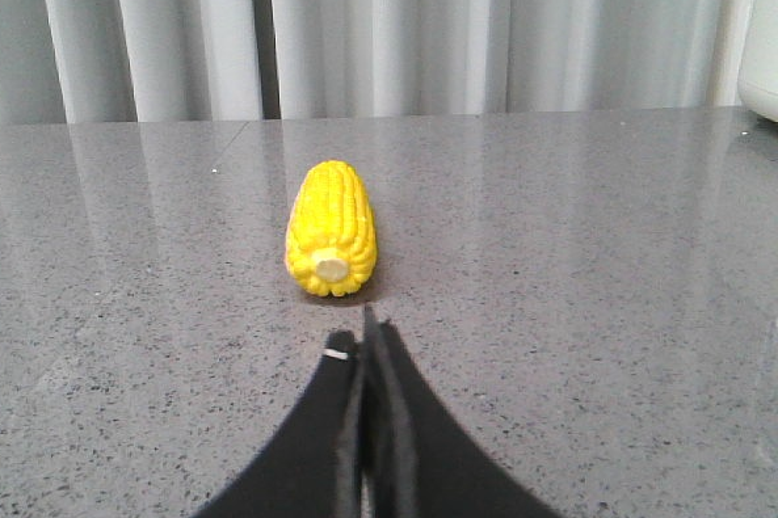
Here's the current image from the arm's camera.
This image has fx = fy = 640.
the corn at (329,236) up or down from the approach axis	down
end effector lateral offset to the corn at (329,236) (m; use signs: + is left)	0.017
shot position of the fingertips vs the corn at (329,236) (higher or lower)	lower
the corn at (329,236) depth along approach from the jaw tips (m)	0.215
